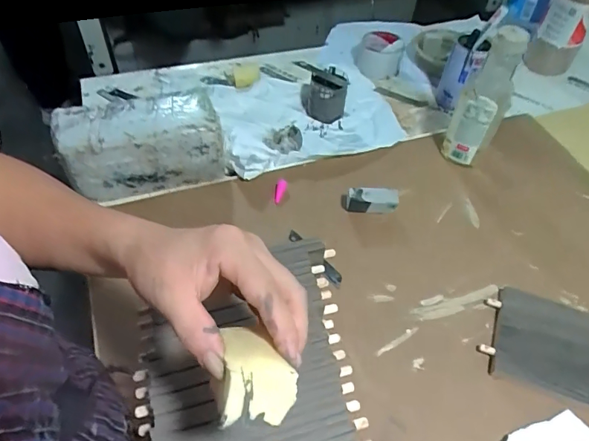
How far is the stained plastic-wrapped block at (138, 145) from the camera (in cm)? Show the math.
Edges: (59, 159), (222, 134)
Physical size ≈ 23.3 cm
Size in pixels = √((222 − 59)² + (159 − 134)²) = 165 px
Focal length ≈ 450 px
Depth = focal length × physical size ÷ size in pixels = 450 × 23.3 ÷ 165 = 63.5 cm
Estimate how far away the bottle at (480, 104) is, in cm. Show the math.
Edges: (521, 27), (453, 161)
Physical size ≈ 21.2 cm
Size in pixels = √((521 − 453)² + (161 − 27)²) = 150 px
Depth = focal length × physical size ÷ size in pixels = 450 × 21.2 ÷ 150 = 63.6 cm
